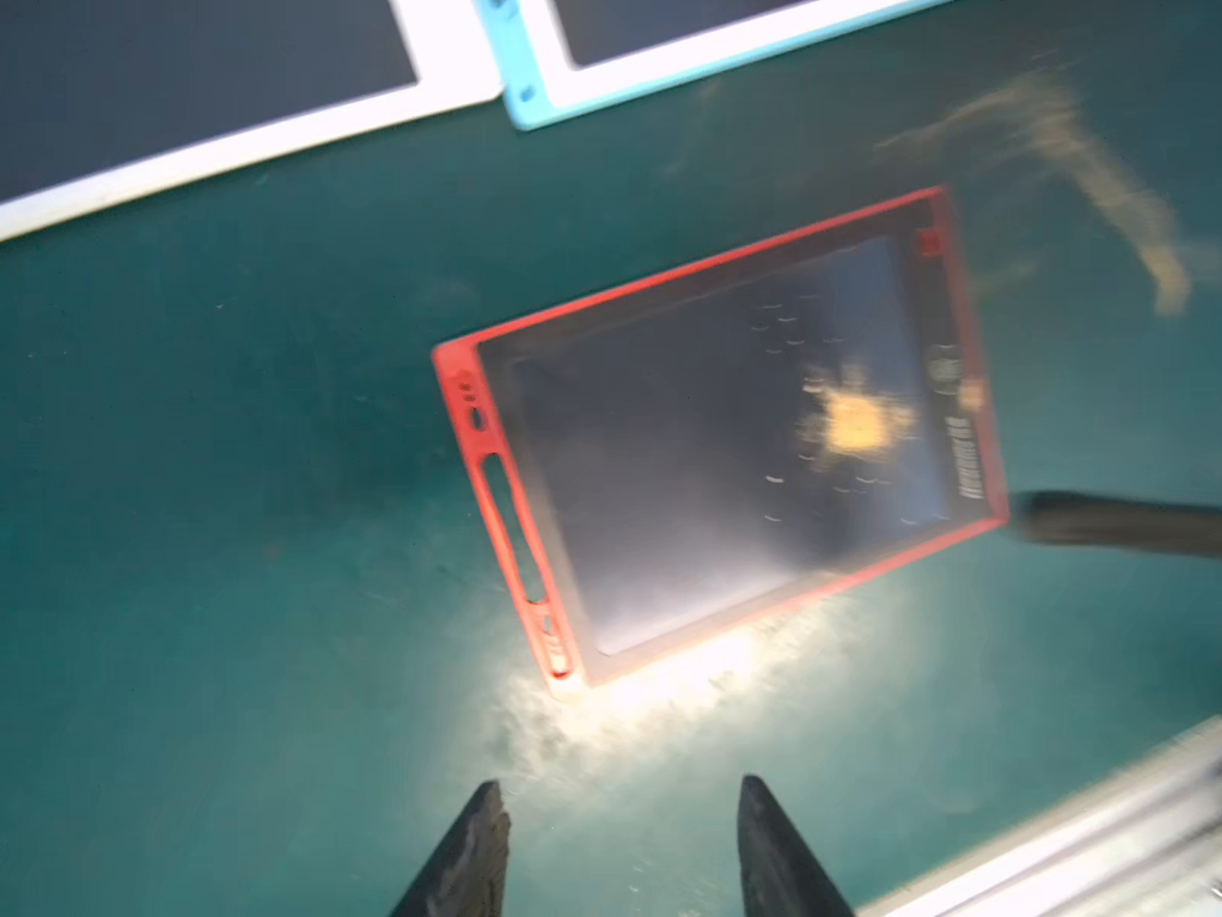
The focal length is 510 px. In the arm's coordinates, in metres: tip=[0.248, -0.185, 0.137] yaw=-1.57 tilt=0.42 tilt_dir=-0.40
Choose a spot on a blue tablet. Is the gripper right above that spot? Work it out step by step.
Blue tablet: pixel (585, 55)
Going straight down, the gripper lands at: (569, 590)
Offset right in the image: about 0.008 m
Offset up in the image: about 0.195 m
Image right, in the arm's axes = (cos(yaw), sin(yaw)) = (cos(-1.57), sin(-1.57)) = (0.001, -1.000)
Image up, in the arm's axes = (-sin(yaw), cos(yaw)) = (1.000, 0.001)
Move = offset right * image right + offset up * image up = 0.008 * (0.001, -1.000) + 0.195 * (1.000, 0.001) = (0.195, -0.008) m
New position = tip + move = (0.248, -0.185) + (0.195, -0.008) = (0.443, -0.193) m
Distance to move = sqrt(0.195^2 + (-0.008)^2) = 0.195 m
Lined up (within 0.02 m)? 0.195 >= 0.02, so no
